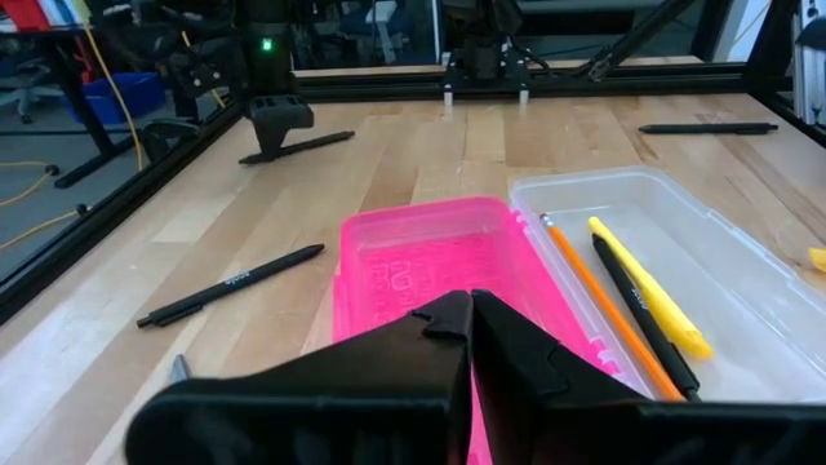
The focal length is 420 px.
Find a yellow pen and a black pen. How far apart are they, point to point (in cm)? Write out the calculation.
Yellow pen: at (675, 323), depth ≈ 25.2 cm
Black pen: at (187, 305), depth ≈ 30.7 cm
Gap in the image plane ≈ 32.6 cm
Depth gap = 30.7 - 25.2 = 5.5 cm
Distance = √(gap in the image plane² + depth gap²) = √(32.6² + 5.5²) = 33.1 cm
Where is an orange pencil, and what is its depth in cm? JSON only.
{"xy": [635, 342], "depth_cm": 25.1}
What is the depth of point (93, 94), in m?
2.575
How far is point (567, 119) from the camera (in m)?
0.531
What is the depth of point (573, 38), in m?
0.832
